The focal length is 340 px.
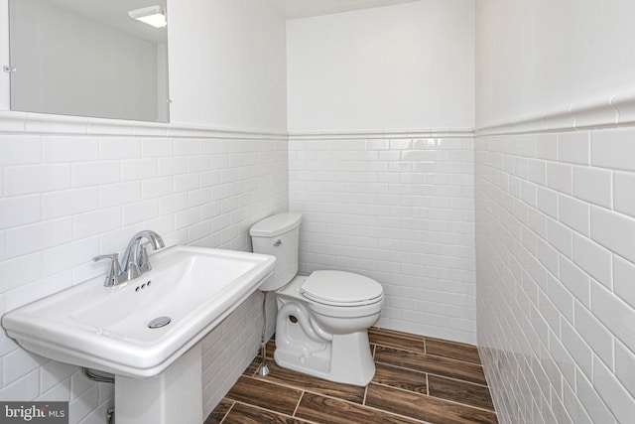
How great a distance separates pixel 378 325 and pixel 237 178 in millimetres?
1474

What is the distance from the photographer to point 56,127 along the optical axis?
37.9 inches

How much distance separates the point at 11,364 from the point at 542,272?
1476 mm

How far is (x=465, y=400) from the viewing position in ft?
5.76

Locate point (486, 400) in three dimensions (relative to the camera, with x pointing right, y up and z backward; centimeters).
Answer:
(87, -97, -175)

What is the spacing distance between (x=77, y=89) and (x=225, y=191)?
841mm

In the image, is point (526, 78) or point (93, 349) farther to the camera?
point (526, 78)

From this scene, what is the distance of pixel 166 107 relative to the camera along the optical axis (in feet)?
4.52

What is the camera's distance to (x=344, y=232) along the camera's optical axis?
2.50 meters

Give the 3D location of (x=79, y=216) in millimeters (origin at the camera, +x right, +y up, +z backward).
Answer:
(-729, -15, -1047)

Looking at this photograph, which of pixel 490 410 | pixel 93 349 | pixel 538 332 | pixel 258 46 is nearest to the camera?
pixel 93 349

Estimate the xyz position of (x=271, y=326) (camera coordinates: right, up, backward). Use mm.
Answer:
(-320, -792, -2367)

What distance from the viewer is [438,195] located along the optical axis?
7.47 ft

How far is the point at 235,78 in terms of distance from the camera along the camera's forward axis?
1.86 metres

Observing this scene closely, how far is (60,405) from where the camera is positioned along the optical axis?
996mm

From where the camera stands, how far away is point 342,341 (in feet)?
6.29

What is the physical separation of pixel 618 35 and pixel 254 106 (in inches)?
68.1

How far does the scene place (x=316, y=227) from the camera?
8.41 ft

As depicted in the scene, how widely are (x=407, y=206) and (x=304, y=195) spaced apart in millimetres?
756

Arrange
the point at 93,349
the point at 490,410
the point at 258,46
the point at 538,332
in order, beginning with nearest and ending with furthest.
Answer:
the point at 93,349, the point at 538,332, the point at 490,410, the point at 258,46

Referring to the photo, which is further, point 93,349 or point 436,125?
point 436,125

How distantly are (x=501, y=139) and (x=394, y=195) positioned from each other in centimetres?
93
